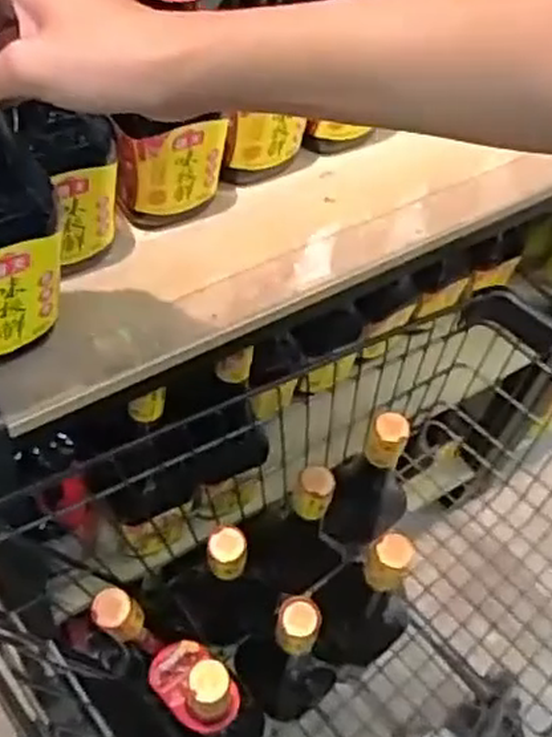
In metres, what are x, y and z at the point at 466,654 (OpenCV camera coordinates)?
(0.205, 0.309, 0.930)

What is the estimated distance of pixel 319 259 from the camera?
0.627 meters

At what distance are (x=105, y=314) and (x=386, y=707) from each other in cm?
55.7

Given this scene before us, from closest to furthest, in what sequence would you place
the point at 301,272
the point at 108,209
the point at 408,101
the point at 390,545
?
1. the point at 408,101
2. the point at 108,209
3. the point at 301,272
4. the point at 390,545

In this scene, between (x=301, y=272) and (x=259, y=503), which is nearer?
(x=301, y=272)

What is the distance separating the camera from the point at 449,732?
2.920 feet

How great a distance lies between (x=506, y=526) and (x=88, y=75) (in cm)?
81.1

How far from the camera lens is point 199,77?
344 mm

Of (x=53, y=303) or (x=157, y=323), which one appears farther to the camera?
(x=157, y=323)

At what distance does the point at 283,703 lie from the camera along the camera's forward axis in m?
0.795

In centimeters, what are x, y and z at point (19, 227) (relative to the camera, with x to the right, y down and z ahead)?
(-13.5, -7.4, 42.0)

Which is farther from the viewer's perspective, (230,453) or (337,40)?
(230,453)

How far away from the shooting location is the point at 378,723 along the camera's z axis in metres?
0.888

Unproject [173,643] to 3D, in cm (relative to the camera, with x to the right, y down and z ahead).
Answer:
(-9.5, 24.9, 75.8)

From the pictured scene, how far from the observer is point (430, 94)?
336mm

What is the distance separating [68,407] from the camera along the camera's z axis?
54.0 centimetres

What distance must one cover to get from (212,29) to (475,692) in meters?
0.786

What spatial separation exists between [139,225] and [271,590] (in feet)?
1.361

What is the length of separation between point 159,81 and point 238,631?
60.1 centimetres

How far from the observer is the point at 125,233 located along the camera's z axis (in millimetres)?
644

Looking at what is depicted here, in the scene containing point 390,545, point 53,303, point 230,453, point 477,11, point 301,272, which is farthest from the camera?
point 230,453

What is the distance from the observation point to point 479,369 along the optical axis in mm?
958

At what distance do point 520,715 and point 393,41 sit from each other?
0.787 meters
